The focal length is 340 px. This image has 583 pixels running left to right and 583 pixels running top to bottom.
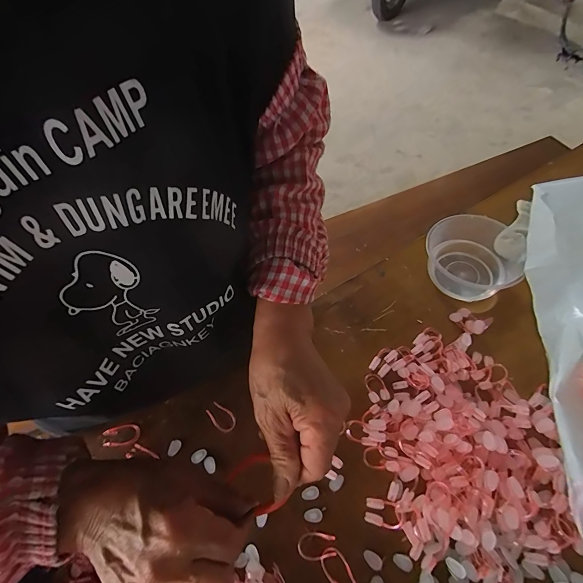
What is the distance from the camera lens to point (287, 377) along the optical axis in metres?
0.239

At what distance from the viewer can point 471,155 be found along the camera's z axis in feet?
4.865

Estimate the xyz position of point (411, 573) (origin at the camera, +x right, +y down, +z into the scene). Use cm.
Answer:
(10.8, 25.2, 30.1)

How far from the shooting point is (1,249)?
0.139 meters

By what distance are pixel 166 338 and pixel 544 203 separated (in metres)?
0.344

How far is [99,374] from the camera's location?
8.59 inches

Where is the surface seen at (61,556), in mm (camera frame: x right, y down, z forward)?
(-148, 170, 216)

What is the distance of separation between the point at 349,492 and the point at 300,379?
176mm

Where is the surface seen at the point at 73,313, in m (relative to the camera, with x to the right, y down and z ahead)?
(-0.116, 0.012, 0.179)

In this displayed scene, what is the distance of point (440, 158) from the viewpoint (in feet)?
4.992

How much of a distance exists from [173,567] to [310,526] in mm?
163

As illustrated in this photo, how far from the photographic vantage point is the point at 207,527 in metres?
0.216

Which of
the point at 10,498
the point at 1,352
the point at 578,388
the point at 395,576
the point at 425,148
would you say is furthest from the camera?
the point at 425,148

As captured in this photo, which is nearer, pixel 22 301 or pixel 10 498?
pixel 22 301

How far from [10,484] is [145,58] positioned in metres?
0.296

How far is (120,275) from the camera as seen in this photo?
0.176 m

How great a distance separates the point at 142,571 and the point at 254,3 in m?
0.347

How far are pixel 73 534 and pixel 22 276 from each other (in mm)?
174

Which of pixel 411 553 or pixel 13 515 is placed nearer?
pixel 13 515

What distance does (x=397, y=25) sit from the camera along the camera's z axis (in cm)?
220.6

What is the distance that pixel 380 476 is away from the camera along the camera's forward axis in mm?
336

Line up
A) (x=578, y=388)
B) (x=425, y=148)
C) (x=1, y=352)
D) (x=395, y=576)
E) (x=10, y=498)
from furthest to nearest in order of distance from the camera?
(x=425, y=148), (x=578, y=388), (x=395, y=576), (x=10, y=498), (x=1, y=352)

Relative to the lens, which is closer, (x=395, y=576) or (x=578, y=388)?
(x=395, y=576)
